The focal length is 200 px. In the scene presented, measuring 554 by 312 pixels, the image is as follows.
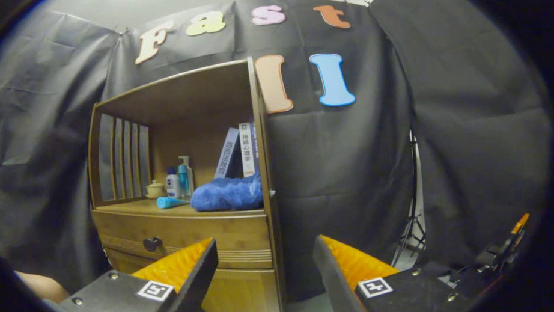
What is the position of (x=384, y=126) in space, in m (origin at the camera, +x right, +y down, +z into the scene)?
(0.478, -0.155, 0.777)

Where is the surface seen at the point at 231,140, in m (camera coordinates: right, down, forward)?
(-0.140, -0.056, 0.589)

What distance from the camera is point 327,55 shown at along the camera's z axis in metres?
0.807

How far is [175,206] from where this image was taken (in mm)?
480

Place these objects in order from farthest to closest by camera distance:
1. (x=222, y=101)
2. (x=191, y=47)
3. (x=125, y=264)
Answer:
(x=191, y=47)
(x=222, y=101)
(x=125, y=264)

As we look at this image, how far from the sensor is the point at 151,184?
0.670 metres

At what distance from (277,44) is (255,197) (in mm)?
845

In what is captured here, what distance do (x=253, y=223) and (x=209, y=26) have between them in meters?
1.151

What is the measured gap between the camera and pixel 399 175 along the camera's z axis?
2.570 feet

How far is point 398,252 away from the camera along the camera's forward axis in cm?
84.2

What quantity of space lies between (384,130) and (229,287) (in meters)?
0.871

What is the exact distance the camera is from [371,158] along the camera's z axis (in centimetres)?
76.2

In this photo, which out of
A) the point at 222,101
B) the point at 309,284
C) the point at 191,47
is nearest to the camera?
the point at 222,101

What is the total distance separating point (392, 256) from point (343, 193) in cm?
60.4

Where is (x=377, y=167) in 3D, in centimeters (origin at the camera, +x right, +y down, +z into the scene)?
(43.6, 5.2, 77.8)

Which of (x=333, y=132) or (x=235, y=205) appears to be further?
(x=333, y=132)

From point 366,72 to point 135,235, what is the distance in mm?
1133

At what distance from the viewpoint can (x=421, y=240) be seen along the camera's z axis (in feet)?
2.682

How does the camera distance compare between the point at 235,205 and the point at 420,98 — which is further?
the point at 420,98

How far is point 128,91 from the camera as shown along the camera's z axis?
1.422 ft

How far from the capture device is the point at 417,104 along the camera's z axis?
2.462ft

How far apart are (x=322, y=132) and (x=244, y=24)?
0.793m

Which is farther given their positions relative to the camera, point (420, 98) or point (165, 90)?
point (420, 98)
